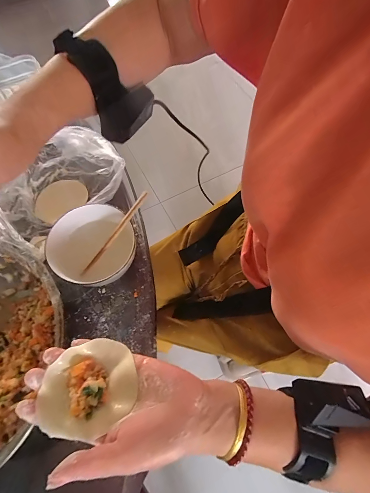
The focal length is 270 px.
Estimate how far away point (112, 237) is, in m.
0.339
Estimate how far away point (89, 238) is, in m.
0.332
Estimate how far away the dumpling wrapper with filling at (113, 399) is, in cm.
23.1
